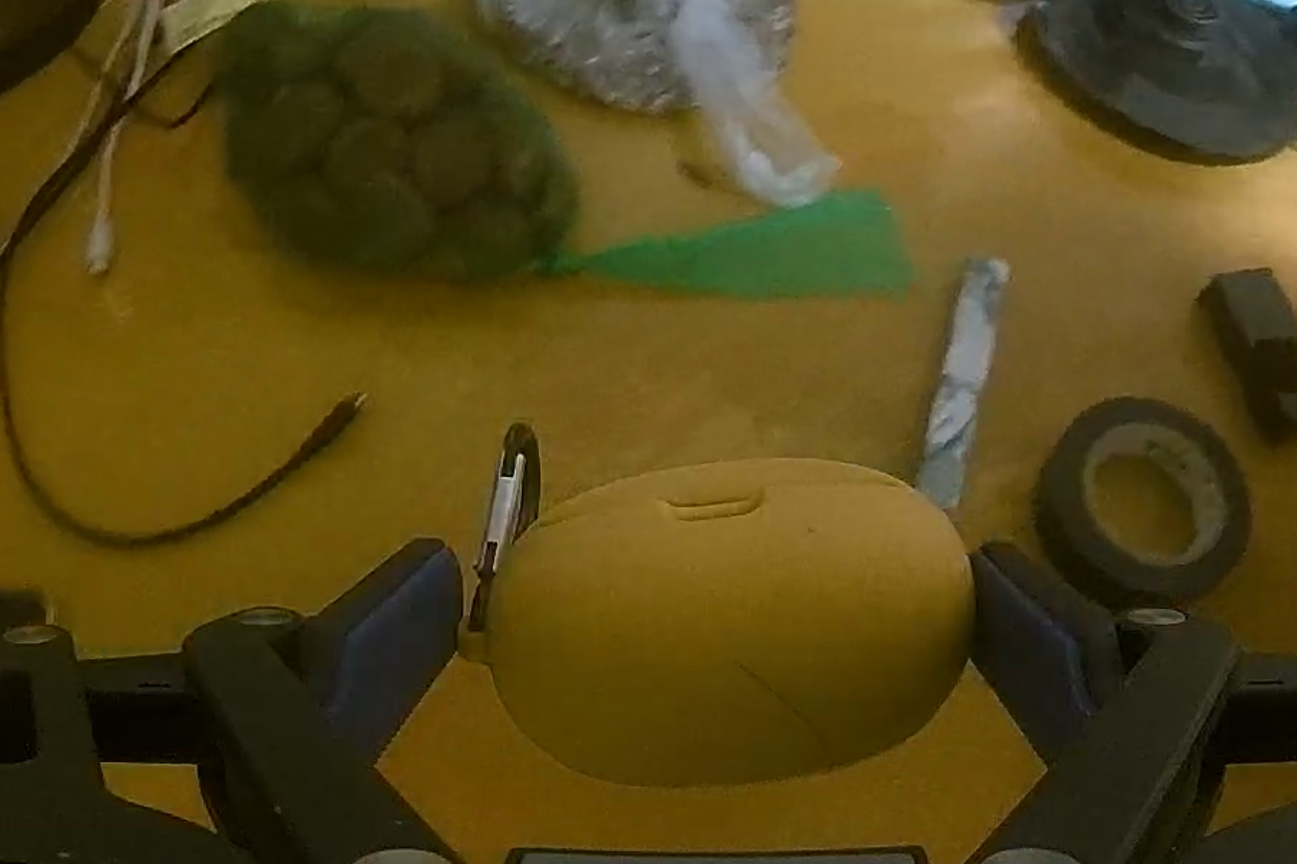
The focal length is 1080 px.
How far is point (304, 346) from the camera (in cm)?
29.3
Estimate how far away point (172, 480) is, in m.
0.265
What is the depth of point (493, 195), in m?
0.307
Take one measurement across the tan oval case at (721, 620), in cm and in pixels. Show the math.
Real span ≈ 4.0 cm
Opposite edges: (708, 463), (735, 786)
Apparent span = √((735 − 708)² + (786 − 463)²) = 324 px
